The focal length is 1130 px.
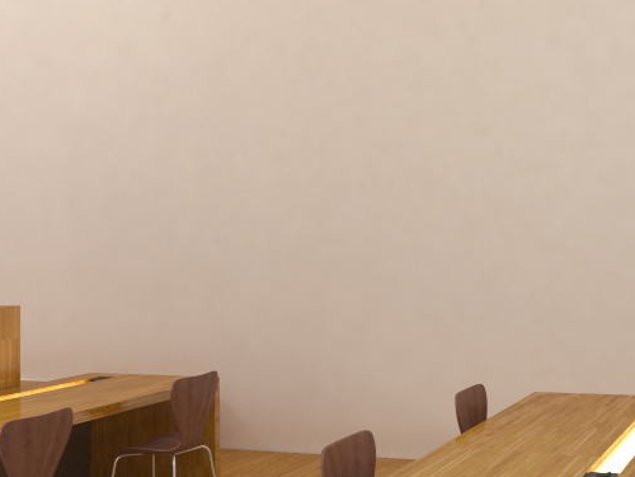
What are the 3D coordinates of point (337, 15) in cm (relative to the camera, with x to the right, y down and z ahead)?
(12, -134, 674)

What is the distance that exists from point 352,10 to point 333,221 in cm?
127

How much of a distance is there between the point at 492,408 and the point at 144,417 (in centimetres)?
194

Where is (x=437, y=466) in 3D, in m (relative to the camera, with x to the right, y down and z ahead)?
(0.35, 0.66, 3.33)

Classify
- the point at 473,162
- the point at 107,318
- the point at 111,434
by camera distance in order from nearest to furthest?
the point at 111,434 → the point at 473,162 → the point at 107,318

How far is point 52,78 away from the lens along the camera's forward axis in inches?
299

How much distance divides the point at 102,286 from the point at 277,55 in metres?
1.91

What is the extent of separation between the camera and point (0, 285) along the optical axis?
7.77 meters

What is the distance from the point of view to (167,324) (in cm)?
723

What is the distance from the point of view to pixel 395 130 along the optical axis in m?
6.59

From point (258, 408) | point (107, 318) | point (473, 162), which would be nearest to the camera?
point (473, 162)

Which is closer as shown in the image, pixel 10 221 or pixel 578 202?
pixel 578 202

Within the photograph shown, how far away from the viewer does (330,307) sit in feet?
22.2

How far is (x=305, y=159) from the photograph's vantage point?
6.83m

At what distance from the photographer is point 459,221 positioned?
6.44 meters

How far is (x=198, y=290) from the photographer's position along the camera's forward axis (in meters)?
7.14

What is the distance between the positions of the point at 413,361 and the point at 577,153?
1.53 meters

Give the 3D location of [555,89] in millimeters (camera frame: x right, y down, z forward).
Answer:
(1331, -830, 6200)

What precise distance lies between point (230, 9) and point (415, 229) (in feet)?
6.06

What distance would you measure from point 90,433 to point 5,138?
2.66 meters

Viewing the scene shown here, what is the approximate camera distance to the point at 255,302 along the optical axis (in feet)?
22.9

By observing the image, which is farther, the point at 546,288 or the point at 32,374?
the point at 32,374
